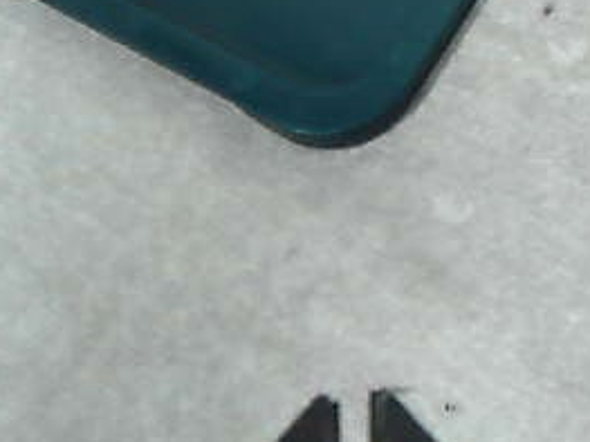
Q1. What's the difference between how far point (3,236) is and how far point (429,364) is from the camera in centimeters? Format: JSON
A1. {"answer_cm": 4.5}

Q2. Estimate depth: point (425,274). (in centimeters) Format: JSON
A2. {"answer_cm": 24.8}

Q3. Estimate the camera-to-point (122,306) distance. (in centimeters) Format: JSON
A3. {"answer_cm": 26.9}

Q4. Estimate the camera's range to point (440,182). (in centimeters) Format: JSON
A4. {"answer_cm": 25.4}

